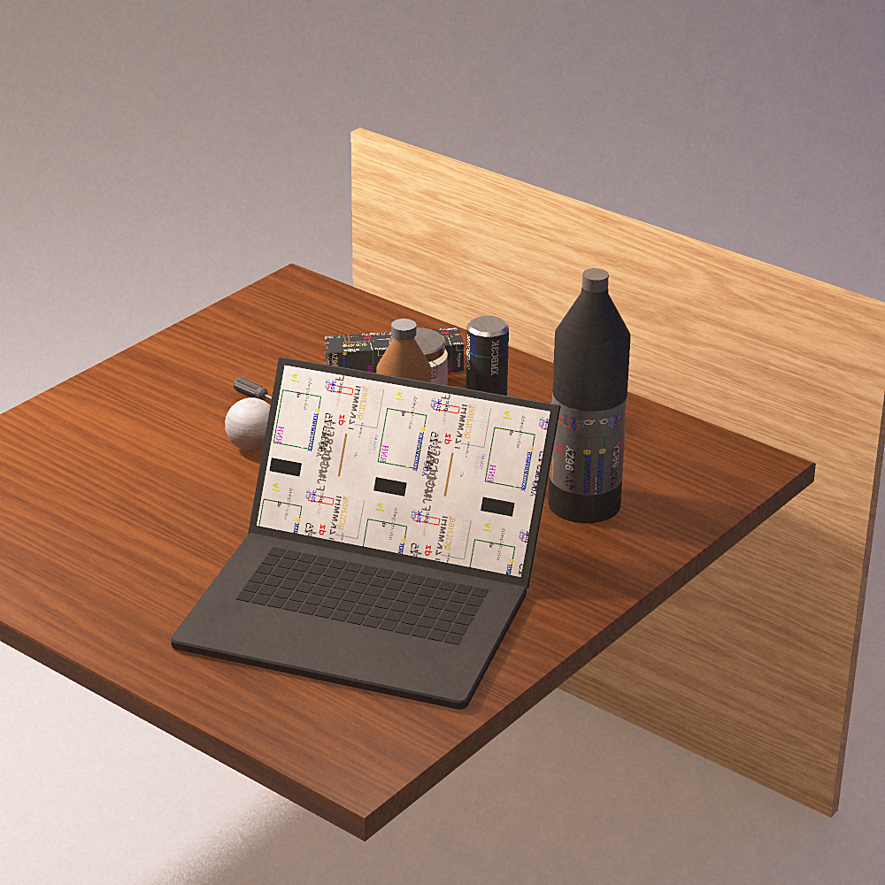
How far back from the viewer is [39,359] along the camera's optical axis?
4.422 meters

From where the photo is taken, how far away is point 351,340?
3015 mm

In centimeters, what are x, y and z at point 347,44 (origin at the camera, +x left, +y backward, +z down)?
(24.6, -587.1, -102.9)

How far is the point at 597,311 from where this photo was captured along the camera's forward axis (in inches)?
102.05

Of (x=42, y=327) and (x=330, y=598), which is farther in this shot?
(x=42, y=327)

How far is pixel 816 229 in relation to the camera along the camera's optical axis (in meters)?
4.952

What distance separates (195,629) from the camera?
2.502 meters

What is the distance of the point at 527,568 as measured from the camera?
257.9cm

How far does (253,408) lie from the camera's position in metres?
2.814

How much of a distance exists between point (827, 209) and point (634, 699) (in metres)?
1.928

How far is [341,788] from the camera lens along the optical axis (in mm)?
2290

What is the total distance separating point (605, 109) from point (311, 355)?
261.4 cm

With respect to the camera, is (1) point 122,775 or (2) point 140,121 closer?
(1) point 122,775

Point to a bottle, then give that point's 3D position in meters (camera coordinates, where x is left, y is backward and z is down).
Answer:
(589,405), at (-0.171, -2.631, -0.043)

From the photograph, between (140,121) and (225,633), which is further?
(140,121)

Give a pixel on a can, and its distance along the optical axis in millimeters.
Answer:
(488, 355), 2854 millimeters

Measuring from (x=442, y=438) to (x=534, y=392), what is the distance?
0.397m

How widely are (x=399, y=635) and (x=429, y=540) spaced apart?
0.511ft

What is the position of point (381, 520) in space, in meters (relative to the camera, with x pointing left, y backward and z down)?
(0.070, -2.626, 0.091)
